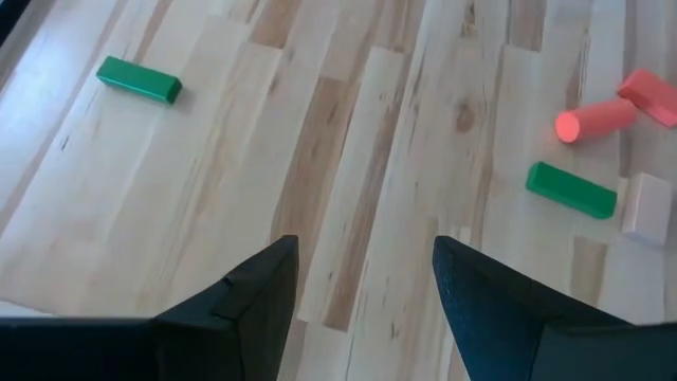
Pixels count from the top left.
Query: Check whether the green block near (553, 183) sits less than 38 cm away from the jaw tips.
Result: yes
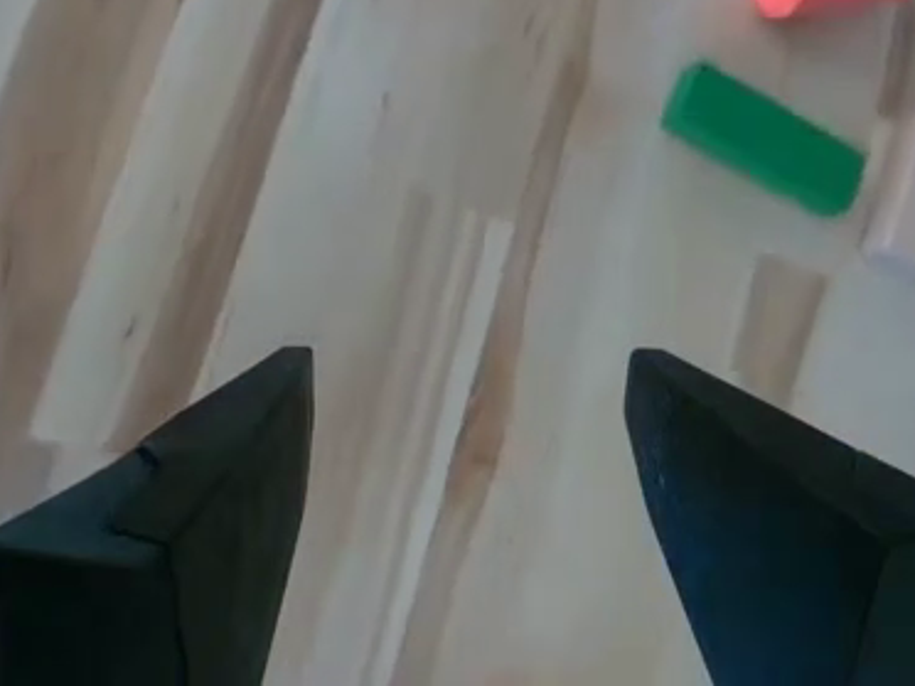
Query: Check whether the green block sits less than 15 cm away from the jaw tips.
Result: no
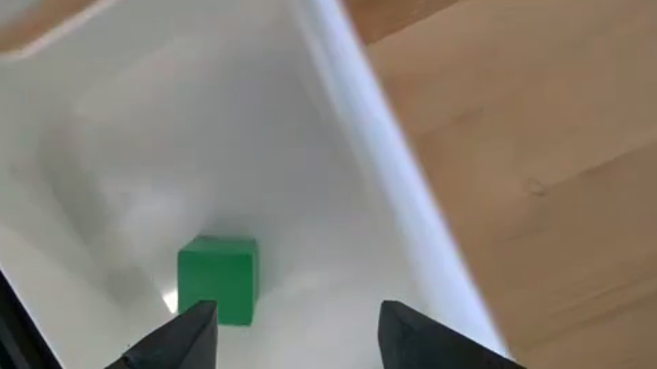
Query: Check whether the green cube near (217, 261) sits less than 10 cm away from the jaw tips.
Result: yes
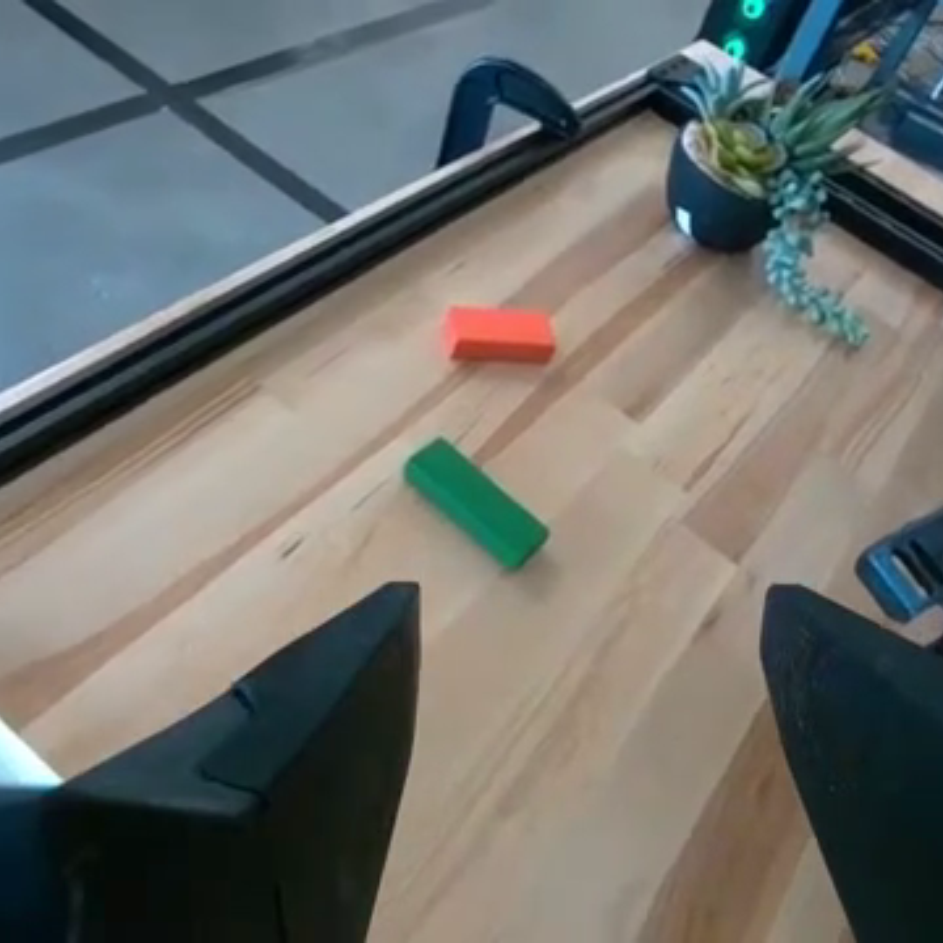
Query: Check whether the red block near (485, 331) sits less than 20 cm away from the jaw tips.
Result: no
